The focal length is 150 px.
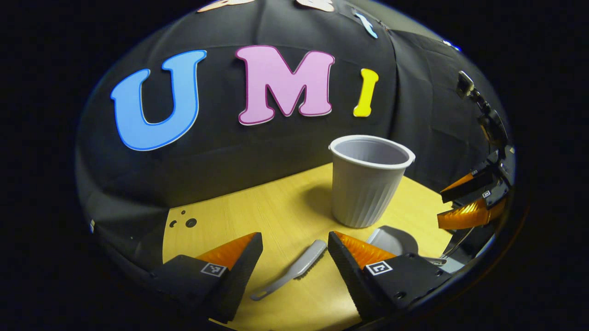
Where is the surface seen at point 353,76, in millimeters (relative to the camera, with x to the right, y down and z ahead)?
(239, -411, 444)

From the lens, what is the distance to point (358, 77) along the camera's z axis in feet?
1.507

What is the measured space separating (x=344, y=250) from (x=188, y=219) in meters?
0.583

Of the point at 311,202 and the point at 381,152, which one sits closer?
the point at 381,152

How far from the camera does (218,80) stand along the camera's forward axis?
0.924 ft

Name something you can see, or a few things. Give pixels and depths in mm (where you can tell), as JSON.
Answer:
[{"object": "bin", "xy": [368, 181], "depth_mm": 287}, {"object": "broom", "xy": [292, 271]}, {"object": "yellow desktop", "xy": [276, 207], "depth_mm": 537}, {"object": "booth wall", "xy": [257, 151], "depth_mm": 481}, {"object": "dustpan", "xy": [393, 239]}]

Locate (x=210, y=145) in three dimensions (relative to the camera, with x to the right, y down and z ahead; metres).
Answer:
(-0.251, -0.076, 0.388)

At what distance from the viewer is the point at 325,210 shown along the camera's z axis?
1.676 feet

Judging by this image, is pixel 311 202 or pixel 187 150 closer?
pixel 187 150

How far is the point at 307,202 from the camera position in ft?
1.815

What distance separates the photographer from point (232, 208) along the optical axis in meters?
0.522

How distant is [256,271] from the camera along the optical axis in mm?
286

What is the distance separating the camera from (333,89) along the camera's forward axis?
455 millimetres

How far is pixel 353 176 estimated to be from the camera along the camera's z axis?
304 millimetres

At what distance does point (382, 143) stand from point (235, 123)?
1.439 feet

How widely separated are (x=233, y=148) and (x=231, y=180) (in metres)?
0.144

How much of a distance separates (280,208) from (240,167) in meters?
0.227
